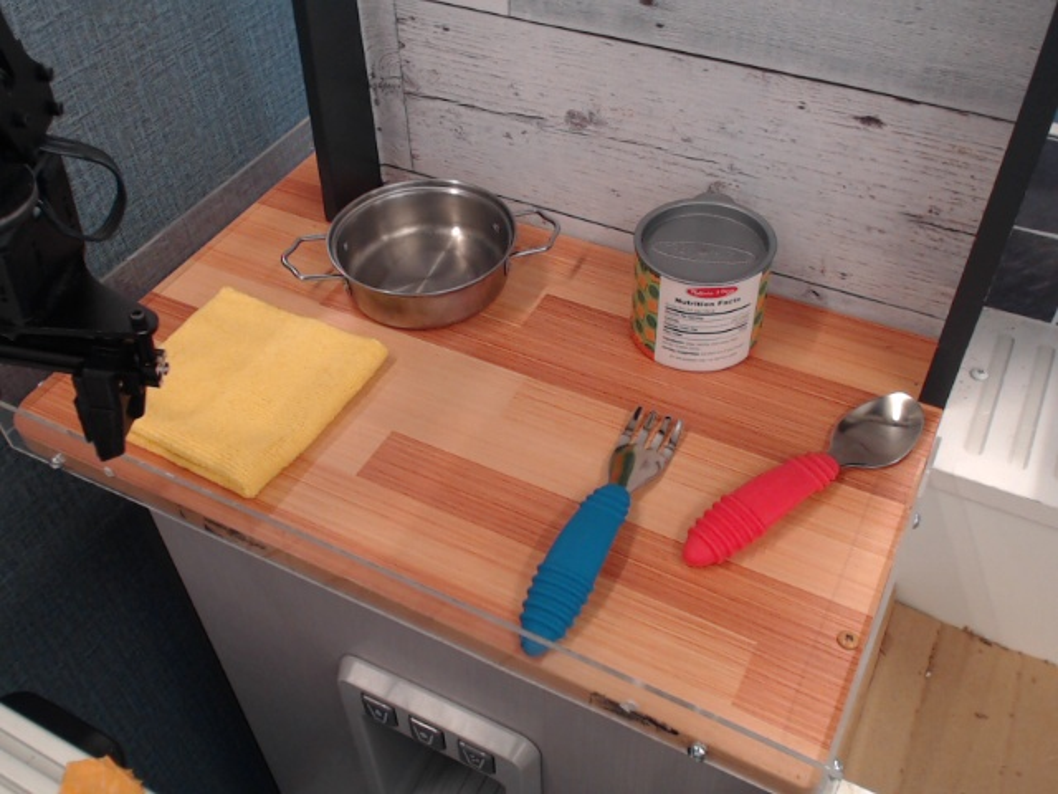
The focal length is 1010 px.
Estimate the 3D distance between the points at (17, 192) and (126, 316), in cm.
5.2
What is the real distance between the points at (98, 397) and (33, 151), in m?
0.087
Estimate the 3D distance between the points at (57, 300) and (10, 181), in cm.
4.7
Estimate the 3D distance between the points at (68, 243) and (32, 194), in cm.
4.1
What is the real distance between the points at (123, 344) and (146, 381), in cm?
1.6
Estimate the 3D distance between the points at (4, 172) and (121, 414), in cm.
9.2
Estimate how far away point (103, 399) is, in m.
0.347
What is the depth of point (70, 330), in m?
0.331
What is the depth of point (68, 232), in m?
0.345
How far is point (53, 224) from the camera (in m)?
0.334
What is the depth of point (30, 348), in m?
0.346
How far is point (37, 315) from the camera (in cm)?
33.2
